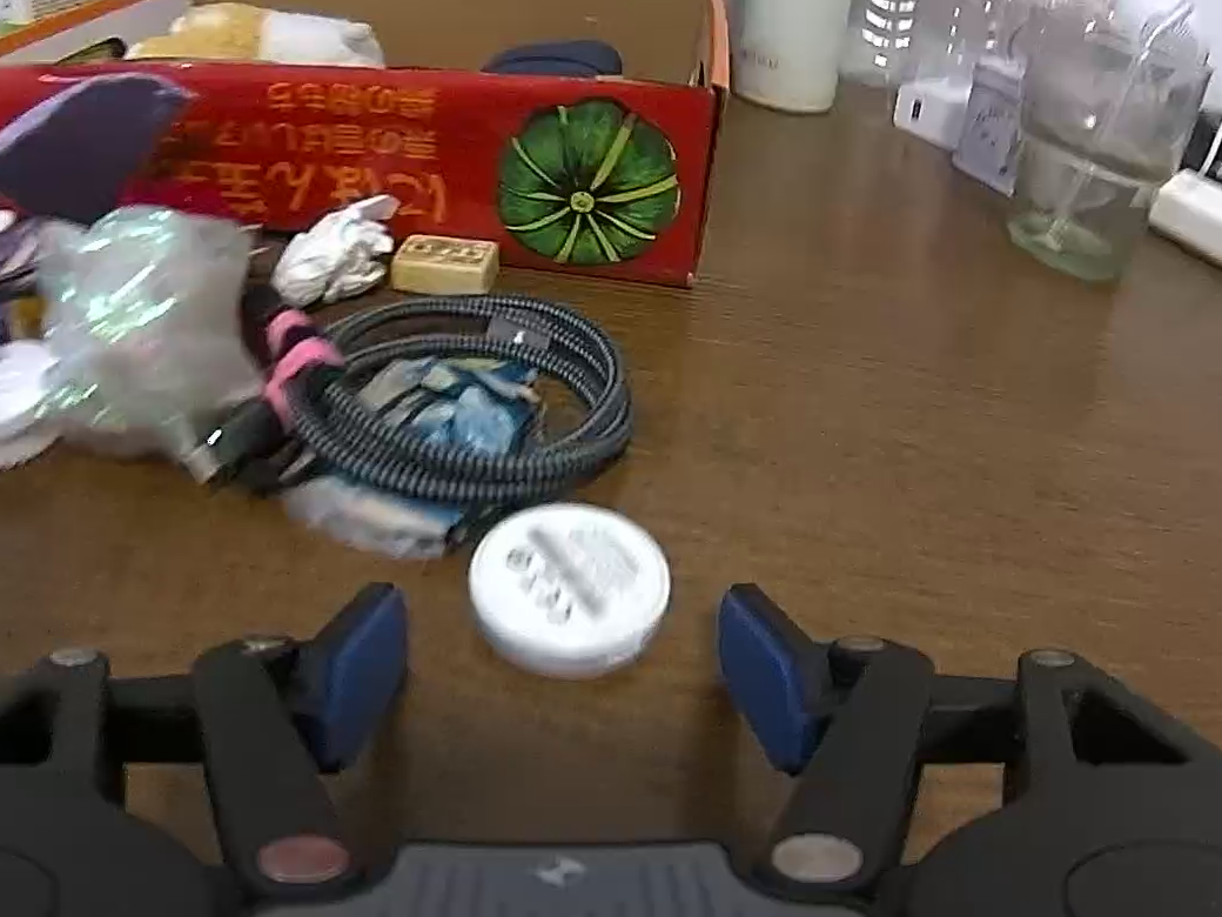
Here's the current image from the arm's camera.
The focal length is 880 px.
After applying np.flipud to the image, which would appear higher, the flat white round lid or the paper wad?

The flat white round lid.

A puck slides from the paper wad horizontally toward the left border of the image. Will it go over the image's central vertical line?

No.

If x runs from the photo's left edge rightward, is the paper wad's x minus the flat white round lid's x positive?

No.

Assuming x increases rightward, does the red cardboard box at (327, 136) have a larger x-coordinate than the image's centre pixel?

No.

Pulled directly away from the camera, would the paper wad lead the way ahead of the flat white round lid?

Yes.

